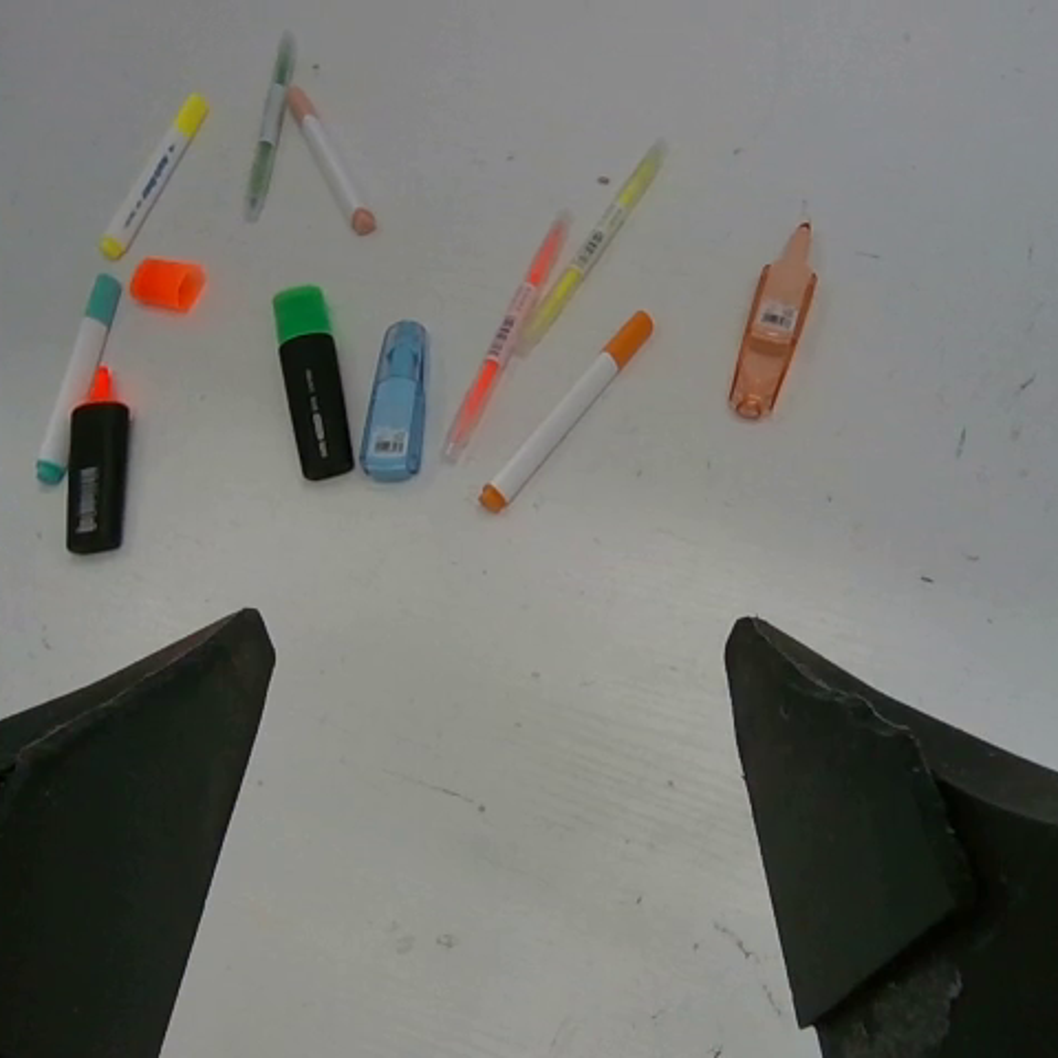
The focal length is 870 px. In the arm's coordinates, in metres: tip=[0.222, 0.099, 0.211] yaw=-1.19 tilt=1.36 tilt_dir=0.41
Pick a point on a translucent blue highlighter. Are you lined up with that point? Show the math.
Translucent blue highlighter: at (391, 450)
Spot straight below the gripper: (573, 823)
Offset right in the image ~ -0.079 m
Offset up in the image ~ 0.159 m
Image right, in the arm's axes = (cos(yaw), sin(yaw)) = (cos(-1.19), sin(-1.19)) = (0.372, -0.928)
Image up, in the arm's axes = (-sin(yaw), cos(yaw)) = (0.928, 0.372)
Move = offset right * image right + offset up * image up = -0.079 * (0.372, -0.928) + 0.159 * (0.928, 0.372) = (0.118, 0.132) m
Goal = tip + move = (0.222, 0.099) + (0.118, 0.132) = (0.340, 0.231) m
Distance to move = sqrt(0.118**2 + 0.132**2) = 0.177 m
Lined up (within 0.02 m)? 0.177 >= 0.02, so no
